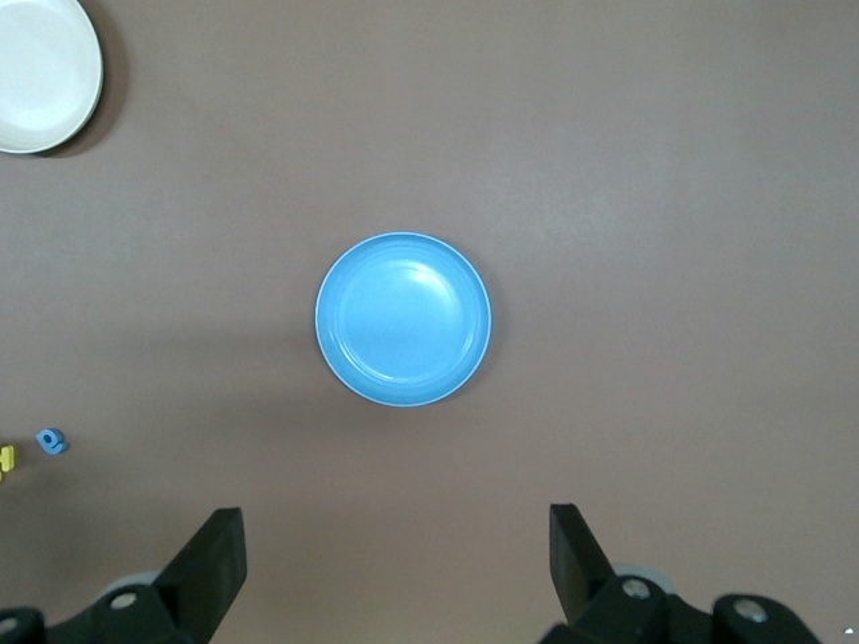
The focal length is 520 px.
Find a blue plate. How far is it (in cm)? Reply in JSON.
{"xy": [404, 314], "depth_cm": 59.8}
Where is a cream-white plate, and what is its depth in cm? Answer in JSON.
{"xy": [48, 40], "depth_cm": 58.2}
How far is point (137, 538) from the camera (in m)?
0.656
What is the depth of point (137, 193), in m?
0.603
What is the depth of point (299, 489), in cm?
63.7
